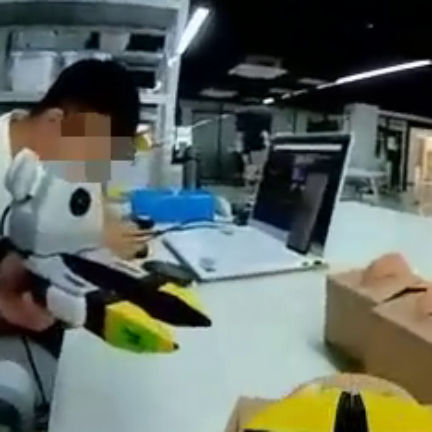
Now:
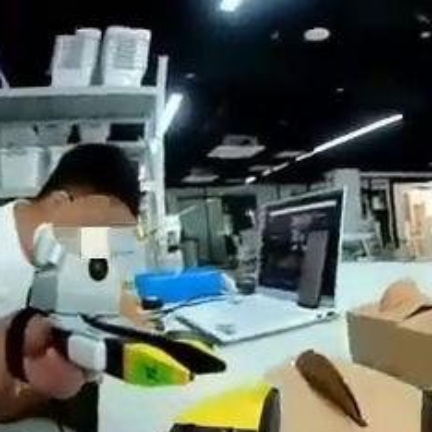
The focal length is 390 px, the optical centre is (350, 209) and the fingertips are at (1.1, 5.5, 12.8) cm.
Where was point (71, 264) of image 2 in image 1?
[52, 200]
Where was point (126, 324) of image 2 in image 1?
[108, 259]
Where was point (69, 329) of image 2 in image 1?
[47, 277]
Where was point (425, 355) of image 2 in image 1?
[396, 348]
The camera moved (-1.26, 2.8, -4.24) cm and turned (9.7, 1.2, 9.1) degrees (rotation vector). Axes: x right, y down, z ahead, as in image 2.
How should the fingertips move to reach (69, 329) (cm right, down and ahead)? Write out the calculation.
In image 1: (47, 277)
Lens distortion: too large to triangulate
Depth by eye ≈ 21.8 cm
Right of the camera ≈ -20.3 cm
Down from the camera ≈ 8.7 cm
Offset = (right, down, depth) − fingertips = (-20.3, 8.7, 21.8) − (1.1, 5.5, 12.8) = (-21.4, 3.2, 9.0) cm
If I closed now, would that point be between the fingertips? no
